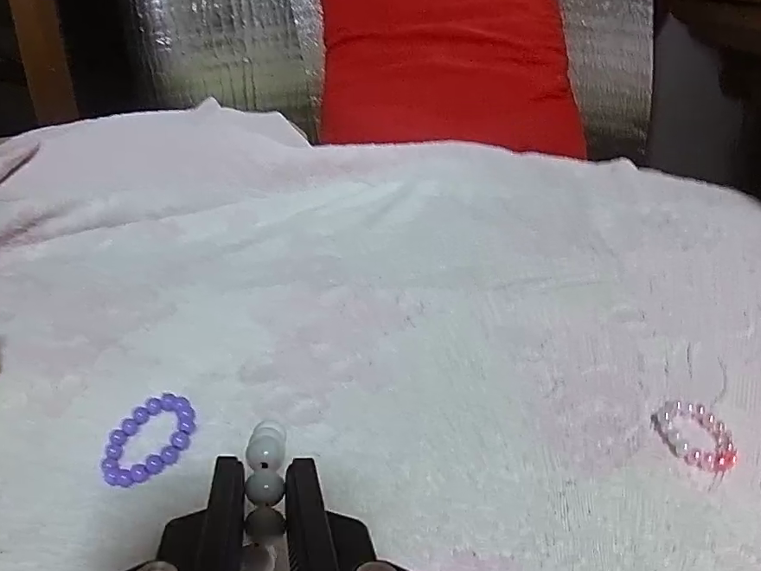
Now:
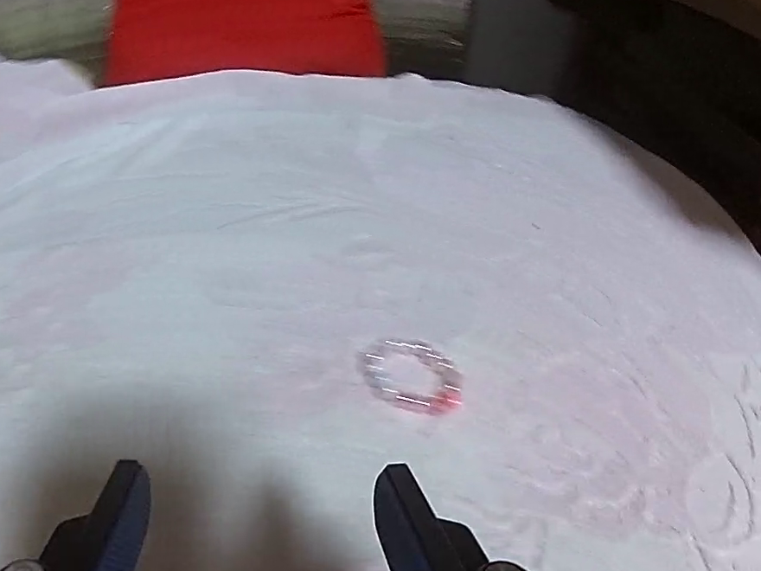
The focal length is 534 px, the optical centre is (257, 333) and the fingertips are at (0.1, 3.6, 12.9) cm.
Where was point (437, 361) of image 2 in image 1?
[714, 424]
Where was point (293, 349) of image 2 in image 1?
[592, 406]
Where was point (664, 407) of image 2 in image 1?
out of view
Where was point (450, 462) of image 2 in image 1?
[733, 515]
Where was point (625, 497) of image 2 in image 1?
out of view
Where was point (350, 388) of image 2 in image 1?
[649, 445]
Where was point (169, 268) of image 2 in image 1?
[455, 320]
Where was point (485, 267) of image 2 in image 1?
[730, 342]
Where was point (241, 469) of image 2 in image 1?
[568, 515]
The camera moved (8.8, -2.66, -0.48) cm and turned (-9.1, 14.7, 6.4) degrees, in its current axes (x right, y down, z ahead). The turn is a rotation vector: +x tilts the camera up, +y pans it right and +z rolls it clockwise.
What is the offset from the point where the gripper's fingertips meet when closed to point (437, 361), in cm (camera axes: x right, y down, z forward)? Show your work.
In image 1: (714, 424)
Lens distortion: too large to triangulate
Depth ~ 26.3 cm
Right of the camera ~ 9.3 cm
Down from the camera ~ 1.4 cm
Offset = (right, down, depth) - fingertips = (9.3, 1.4, 26.3) - (0.1, 3.6, 12.9) = (9.2, -2.2, 13.4) cm
Would the fingertips close on that exact spot? no
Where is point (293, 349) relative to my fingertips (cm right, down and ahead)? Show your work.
In image 1: (592, 406)
Lens distortion: too large to triangulate
Depth ~ 27.3 cm
Right of the camera = (x - centre x) * depth / focal length = (293 - 257) * 27.3 / 534 = 1.8 cm
Down from the camera = (y - centre y) * depth / focal length = (349 - 333) * 27.3 / 534 = 0.8 cm
Offset = (right, down, depth) - fingertips = (1.8, 0.8, 27.3) - (0.1, 3.6, 12.9) = (1.7, -2.8, 14.4) cm
Would the fingertips close on that exact spot? no
